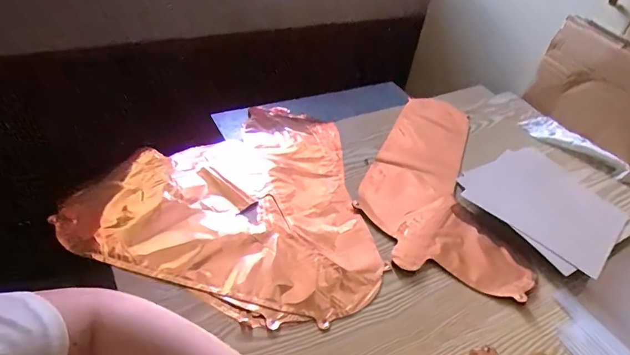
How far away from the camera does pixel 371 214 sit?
0.597 m

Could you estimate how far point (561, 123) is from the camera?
0.833 meters

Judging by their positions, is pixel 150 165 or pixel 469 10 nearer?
pixel 150 165

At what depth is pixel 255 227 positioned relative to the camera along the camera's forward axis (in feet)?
1.834

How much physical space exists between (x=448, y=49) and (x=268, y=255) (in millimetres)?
1040

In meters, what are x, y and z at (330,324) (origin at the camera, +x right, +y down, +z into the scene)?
(0.017, 0.160, 0.469)

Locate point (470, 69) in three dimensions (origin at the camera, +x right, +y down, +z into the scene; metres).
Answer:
(0.502, -0.350, 1.390)

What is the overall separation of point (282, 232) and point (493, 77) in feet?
3.759

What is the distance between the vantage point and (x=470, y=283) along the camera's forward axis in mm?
531

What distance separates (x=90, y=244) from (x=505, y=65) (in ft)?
4.381

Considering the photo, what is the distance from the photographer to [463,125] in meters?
0.792

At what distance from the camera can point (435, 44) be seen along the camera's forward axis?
50.30 inches

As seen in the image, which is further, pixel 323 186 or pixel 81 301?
pixel 323 186

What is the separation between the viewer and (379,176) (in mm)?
662

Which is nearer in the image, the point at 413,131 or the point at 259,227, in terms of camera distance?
the point at 259,227

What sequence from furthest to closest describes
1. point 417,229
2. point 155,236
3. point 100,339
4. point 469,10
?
point 469,10, point 417,229, point 155,236, point 100,339

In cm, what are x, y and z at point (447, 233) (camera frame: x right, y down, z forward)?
(18.0, 7.6, 58.4)

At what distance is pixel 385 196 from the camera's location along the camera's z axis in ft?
2.059

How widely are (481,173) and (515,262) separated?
0.478 ft

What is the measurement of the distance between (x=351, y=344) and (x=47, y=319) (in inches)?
11.22

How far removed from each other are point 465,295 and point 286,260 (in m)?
0.219

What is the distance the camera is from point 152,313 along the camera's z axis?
362 mm

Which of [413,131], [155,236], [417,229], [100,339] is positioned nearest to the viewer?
[100,339]
